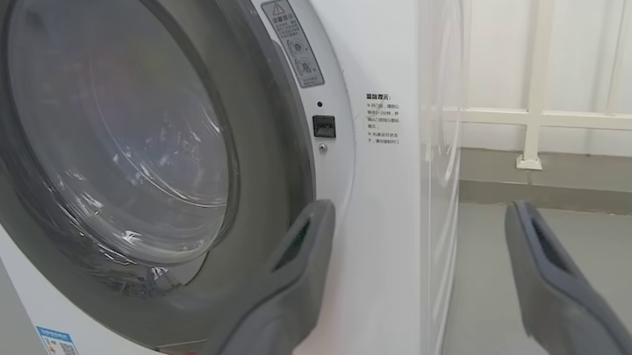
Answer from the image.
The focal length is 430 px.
1. Quick one: pixel x=598, y=175 or pixel x=322, y=96, which is farther out from the camera?
Pixel x=598, y=175
2. Pixel x=238, y=41 and pixel x=591, y=65: which is further from the camera?
Pixel x=591, y=65
3. Tell me the distance from the viewpoint to pixel x=484, y=38. No need to be exact.
Roughly 1249 millimeters
4. Pixel x=322, y=96 from pixel x=598, y=175, distance? No need to be exact.
Roughly 1109 millimeters
5. Work out how far pixel x=238, y=41 is from pixel x=484, y=38. No need to be exact.
Roughly 1108 millimeters
6. what is distance of pixel x=110, y=35 to the camera
No need to be exact.
Roughly 502 millimeters
